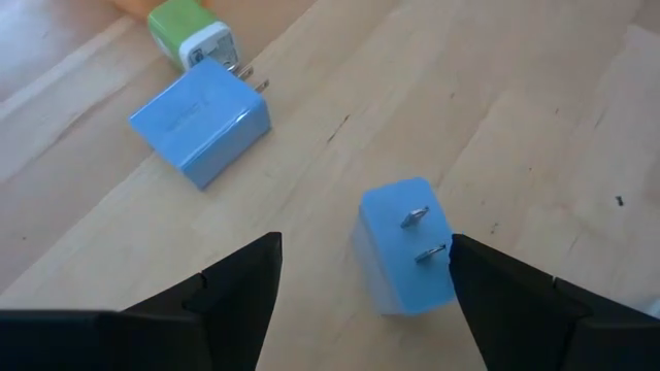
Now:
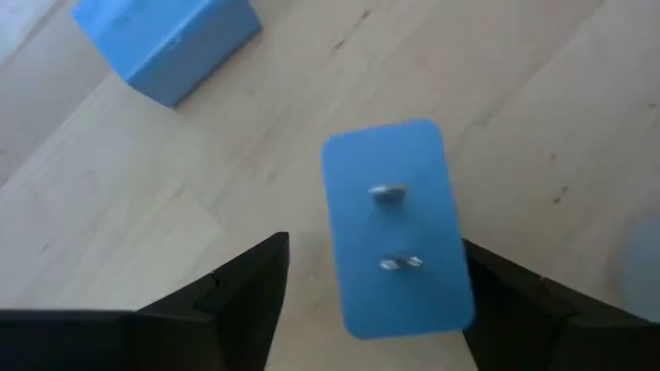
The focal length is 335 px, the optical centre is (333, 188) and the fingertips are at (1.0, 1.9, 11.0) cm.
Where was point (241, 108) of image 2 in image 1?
[260, 187]
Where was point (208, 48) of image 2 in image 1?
[237, 144]
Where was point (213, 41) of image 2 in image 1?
[241, 139]
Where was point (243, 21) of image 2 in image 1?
[262, 122]
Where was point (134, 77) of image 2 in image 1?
[185, 165]
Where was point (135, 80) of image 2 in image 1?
[185, 168]
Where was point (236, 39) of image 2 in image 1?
[255, 137]
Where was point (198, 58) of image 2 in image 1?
[229, 151]
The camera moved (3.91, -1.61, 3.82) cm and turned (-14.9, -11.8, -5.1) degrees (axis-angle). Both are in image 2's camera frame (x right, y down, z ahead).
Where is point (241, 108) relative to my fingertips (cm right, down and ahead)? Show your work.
In image 1: (260, 187)
Lens distortion: small
Corrected for the turn = (260, 187) rotated by (14.9, 11.8, 5.1) degrees = (333, 95)
Shift in x = 333 − 241 = 92 px
Pixels from centre = 333 − 333 = 0 px
Depth = (focal length × move right − pixels from centre × move ahead) / shift = (335 × 3.91 − 0 × 3.82) / 92 = (1309.85 − 0) / 92 = 1309.85 / 92 = 14.2 cm
Right of the camera = (x − centre x) × depth / focal length = (241 − 333) × 14.2 / 335 = -3.9 cm
Down from the camera = (y − centre y) × depth / focal length = (108 − 188) × 14.2 / 335 = -3.4 cm
Offset = (right, down, depth) − fingertips = (-3.9, -3.4, 14.2) − (1.0, 1.9, 11.0) = (-4.9, -5.3, 3.2) cm
Would closing now pinch that exact spot? no
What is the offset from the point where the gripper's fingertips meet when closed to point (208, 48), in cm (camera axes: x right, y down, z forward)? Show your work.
In image 1: (237, 144)
Lens distortion: small
Corrected for the turn = (237, 144) rotated by (14.9, 11.8, 5.1) degrees = (313, 47)
Shift in x = 313 − 208 = 105 px
Pixels from centre = 313 − 333 = -20 px
Depth = (focal length × move right − pixels from centre × move ahead) / shift = (335 × 3.91 − (-20) × 3.82) / 105 = (1309.85 − (-76.4)) / 105 = 1386.25 / 105 = 13.2 cm
Right of the camera = (x − centre x) × depth / focal length = (208 − 333) × 13.2 / 335 = -4.9 cm
Down from the camera = (y − centre y) × depth / focal length = (48 − 188) × 13.2 / 335 = -5.5 cm
Offset = (right, down, depth) − fingertips = (-4.9, -5.5, 13.2) − (1.0, 1.9, 11.0) = (-5.9, -7.4, 2.2) cm
Would closing now pinch that exact spot? no
